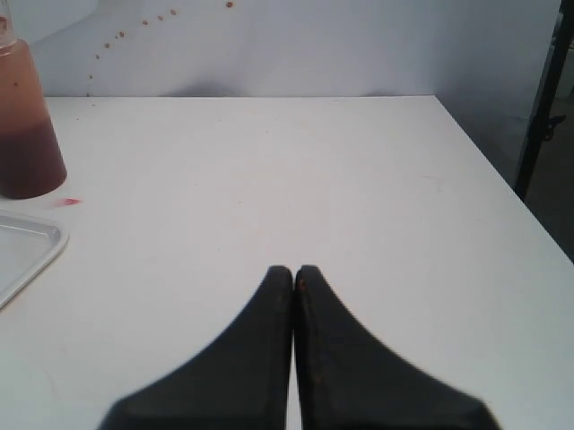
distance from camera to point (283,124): 63.5 cm
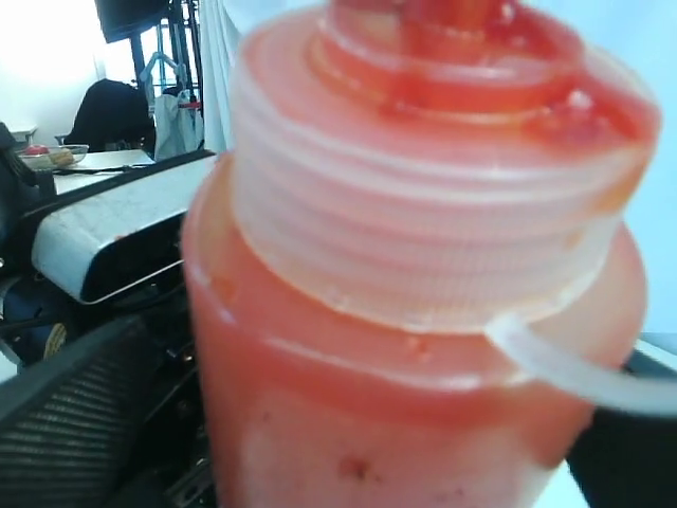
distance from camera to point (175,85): 360.5 cm
